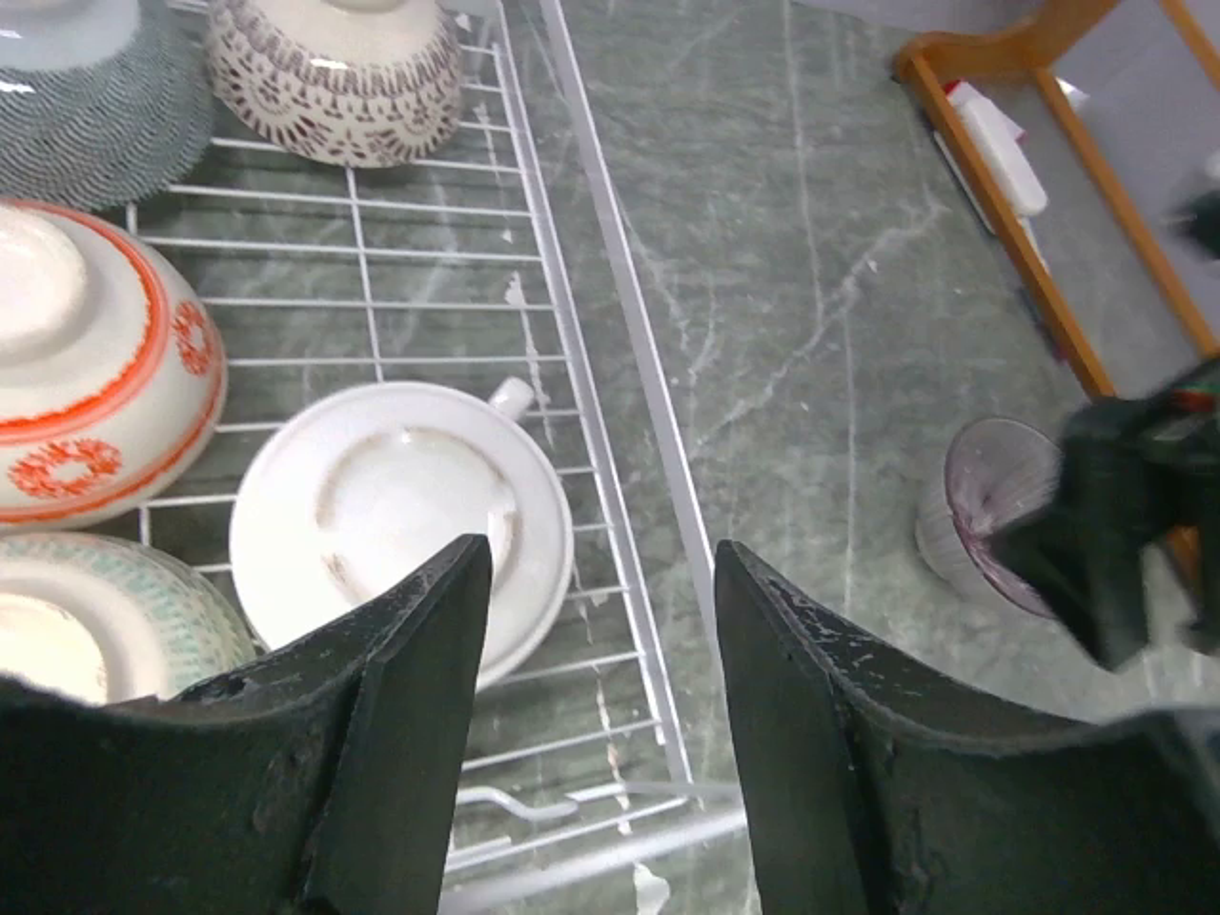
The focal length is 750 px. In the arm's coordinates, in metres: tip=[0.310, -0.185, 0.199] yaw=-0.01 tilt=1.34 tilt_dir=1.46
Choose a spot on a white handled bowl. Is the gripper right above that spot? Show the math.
White handled bowl: at (410, 517)
Spot straight below the gripper: (498, 646)
Offset right in the image ≈ -0.031 m
Offset up in the image ≈ 0.035 m
Image right, in the arm's axes = (cos(yaw), sin(yaw)) = (cos(-0.01), sin(-0.01)) = (1.000, -0.010)
Image up, in the arm's axes = (-sin(yaw), cos(yaw)) = (0.010, 1.000)
Move = offset right × image right + offset up × image up = -0.031 × (1.000, -0.010) + 0.035 × (0.010, 1.000) = (-0.031, 0.035) m
Goal = tip + move = (0.310, -0.185) + (-0.031, 0.035) = (0.279, -0.150) m
Length of the move = √((-0.031)² + 0.035²) = 0.047 m
Lined up (within 0.02 m)? 0.047 ≥ 0.02, so no
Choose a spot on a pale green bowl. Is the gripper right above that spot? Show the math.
Pale green bowl: at (101, 635)
Spot straight below the gripper: (498, 646)
Offset right in the image ≈ -0.103 m
Offset up in the image ≈ -0.008 m
Image right, in the arm's axes = (cos(yaw), sin(yaw)) = (cos(-0.01), sin(-0.01)) = (1.000, -0.010)
Image up, in the arm's axes = (-sin(yaw), cos(yaw)) = (0.010, 1.000)
Move = offset right × image right + offset up × image up = -0.103 × (1.000, -0.010) + (-0.008) × (0.010, 1.000) = (-0.103, -0.007) m
Goal = tip + move = (0.310, -0.185) + (-0.103, -0.007) = (0.207, -0.192) m
Length of the move = √((-0.103)² + (-0.007)²) = 0.103 m
Lined up (within 0.02 m)? 0.103 ≥ 0.02, so no
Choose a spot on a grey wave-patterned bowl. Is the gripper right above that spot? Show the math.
Grey wave-patterned bowl: at (77, 86)
Spot straight below the gripper: (498, 646)
Offset right in the image ≈ -0.160 m
Offset up in the image ≈ 0.175 m
Image right, in the arm's axes = (cos(yaw), sin(yaw)) = (cos(-0.01), sin(-0.01)) = (1.000, -0.010)
Image up, in the arm's axes = (-sin(yaw), cos(yaw)) = (0.010, 1.000)
Move = offset right × image right + offset up × image up = -0.160 × (1.000, -0.010) + 0.175 × (0.010, 1.000) = (-0.158, 0.177) m
Goal = tip + move = (0.310, -0.185) + (-0.158, 0.177) = (0.152, -0.008) m
Length of the move = √((-0.158)² + 0.177²) = 0.237 m
Lined up (within 0.02 m)? 0.237 ≥ 0.02, so no
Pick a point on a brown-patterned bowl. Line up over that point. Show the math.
Brown-patterned bowl: at (345, 79)
Spot straight below the gripper: (498, 646)
Offset right in the image ≈ -0.079 m
Offset up in the image ≈ 0.222 m
Image right, in the arm's axes = (cos(yaw), sin(yaw)) = (cos(-0.01), sin(-0.01)) = (1.000, -0.010)
Image up, in the arm's axes = (-sin(yaw), cos(yaw)) = (0.010, 1.000)
Move = offset right × image right + offset up × image up = -0.079 × (1.000, -0.010) + 0.222 × (0.010, 1.000) = (-0.077, 0.223) m
Goal = tip + move = (0.310, -0.185) + (-0.077, 0.223) = (0.233, 0.038) m
Length of the move = √((-0.077)² + 0.223²) = 0.236 m
Already lined up (within 0.02 m)? 0.236 ≥ 0.02, so no
